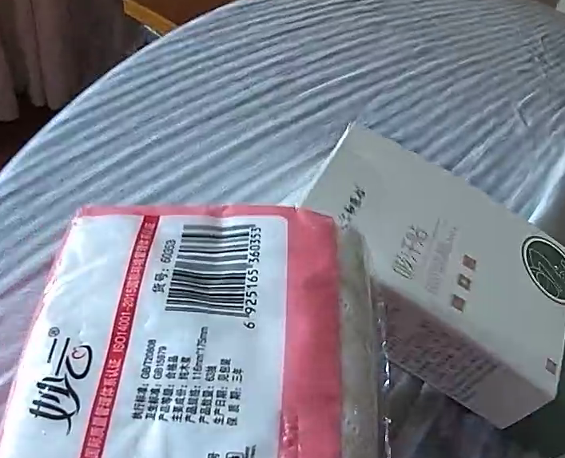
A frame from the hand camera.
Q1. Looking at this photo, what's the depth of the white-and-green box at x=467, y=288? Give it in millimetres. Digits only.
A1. 134

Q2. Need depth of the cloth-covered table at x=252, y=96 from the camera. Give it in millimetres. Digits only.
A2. 247

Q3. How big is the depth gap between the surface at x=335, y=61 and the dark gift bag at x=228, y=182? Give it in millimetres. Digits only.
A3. Not in the image.

